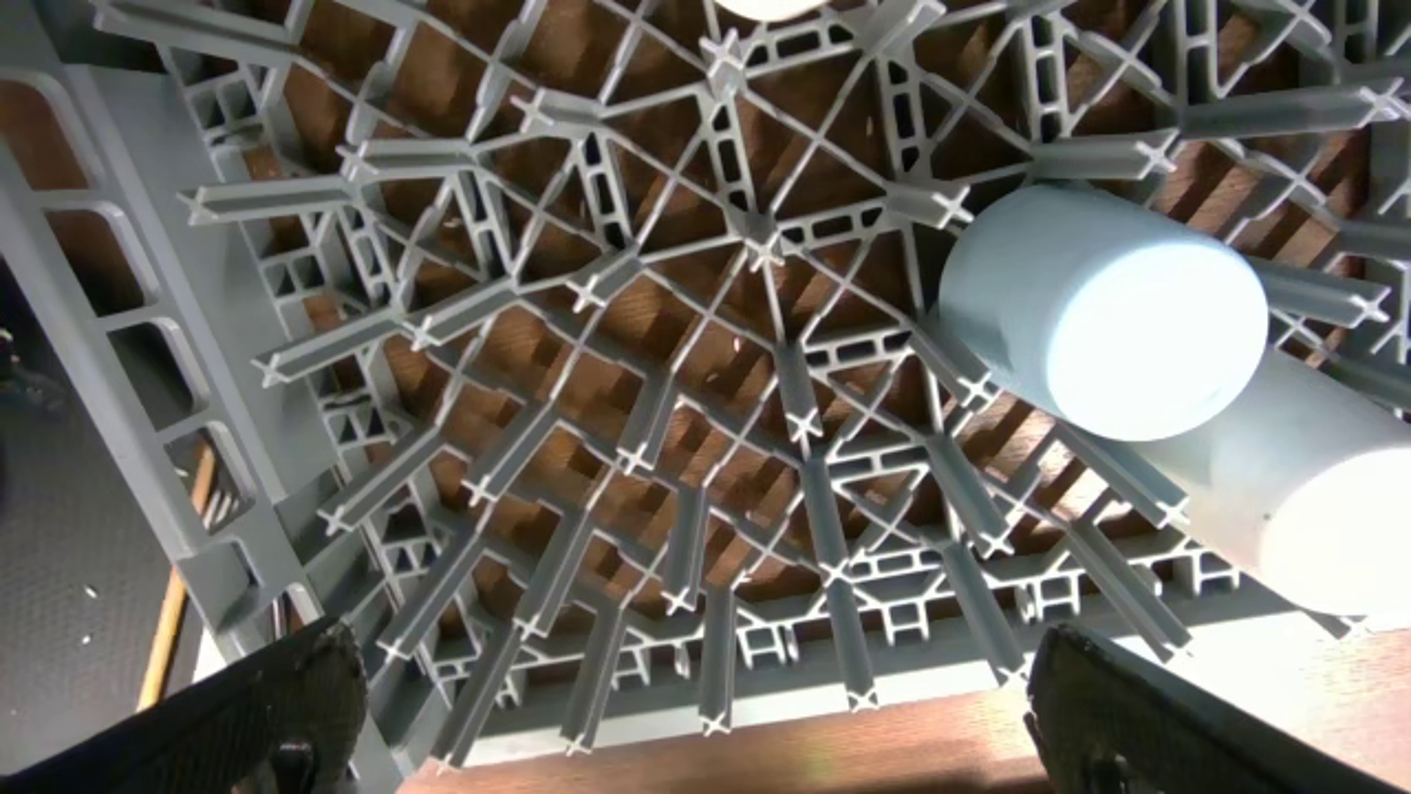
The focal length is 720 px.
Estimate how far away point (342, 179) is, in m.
0.274
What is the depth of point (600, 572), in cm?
34.7
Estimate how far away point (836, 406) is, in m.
0.307
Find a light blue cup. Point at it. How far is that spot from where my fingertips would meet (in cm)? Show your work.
Where the fingertips would meet: at (697, 659), depth: about 9.5 cm
Light blue cup: at (1125, 298), depth: about 18.1 cm
Ahead = object depth - fingertip depth = 18.1 - 9.5 = 8.6 cm
Right of the fingertips: about 10.9 cm
Down from the fingertips: about -6.0 cm
Straight-line distance = sqrt(ahead^2 + right^2 + down^2) = sqrt(8.6^2 + 10.9^2 + (-6.0)^2) = 15.1 cm
